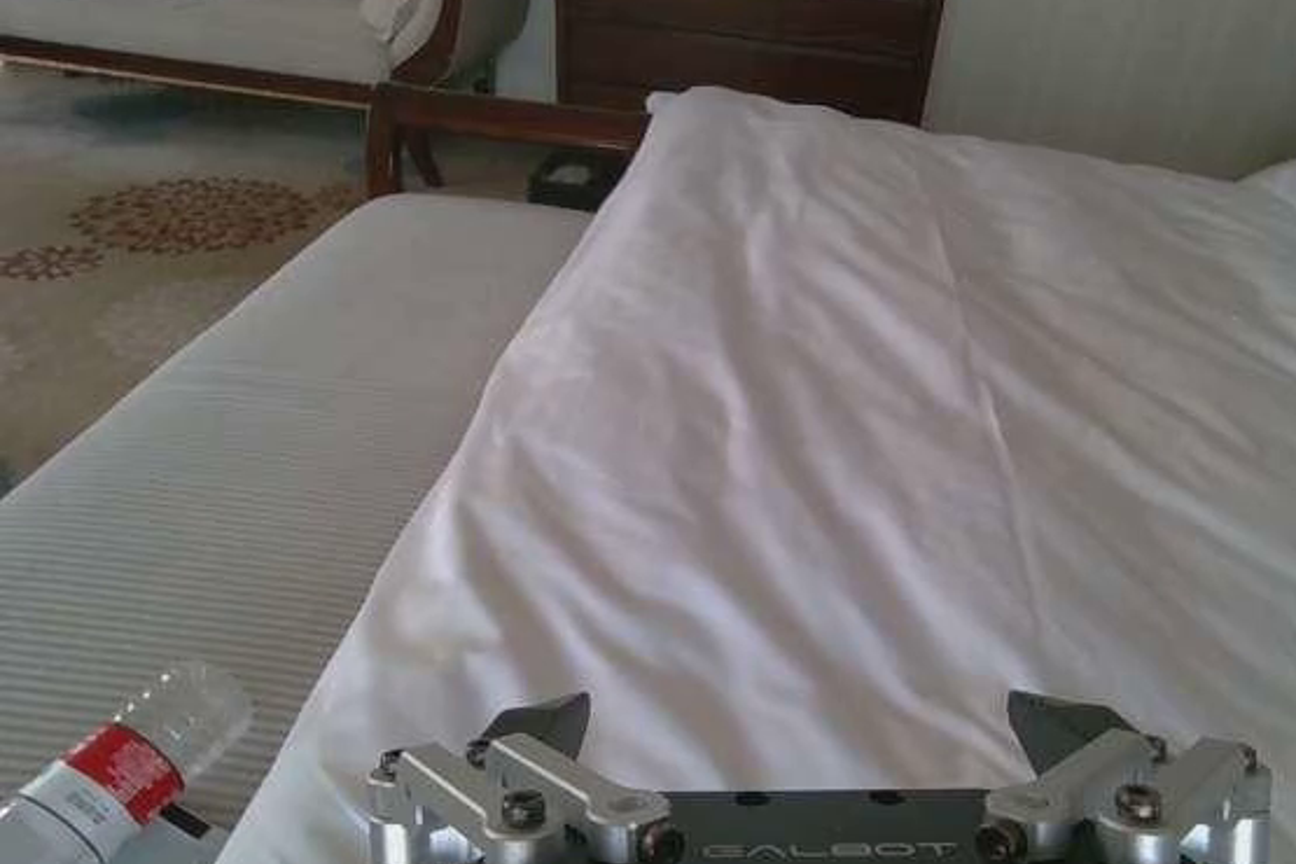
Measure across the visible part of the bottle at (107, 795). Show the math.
Actual size ~ 5.9 cm
Edge pixels: (71, 752), (137, 831)
Apparent size = sqrt((137 - 71)**2 + (831 - 752)**2) = 103 px
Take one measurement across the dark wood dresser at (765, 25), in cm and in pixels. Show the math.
Actual size ~ 114.5 cm
Edge pixels: (559, 25), (937, 25)
Apparent size = 937 - 559 = 378 px
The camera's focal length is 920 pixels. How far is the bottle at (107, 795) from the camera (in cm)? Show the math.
Depth = focal length * actual size / apparent size = 920 * 5.9 / 103 = 52.7 cm
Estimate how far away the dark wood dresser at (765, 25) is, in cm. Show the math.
Depth = focal length * actual size / apparent size = 920 * 114.5 / 378 = 278.7 cm
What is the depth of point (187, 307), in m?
2.021
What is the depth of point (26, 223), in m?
2.260
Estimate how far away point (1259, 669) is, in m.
0.552
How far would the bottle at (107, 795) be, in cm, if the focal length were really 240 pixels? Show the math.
Depth = focal length * actual size / apparent size = 240 * 5.9 / 103 = 13.7 cm
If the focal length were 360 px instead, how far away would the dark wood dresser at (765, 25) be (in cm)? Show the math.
Depth = focal length * actual size / apparent size = 360 * 114.5 / 378 = 109.0 cm
